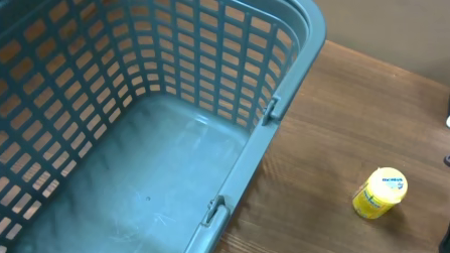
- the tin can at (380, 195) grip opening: 5.2cm
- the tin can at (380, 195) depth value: 48.0cm
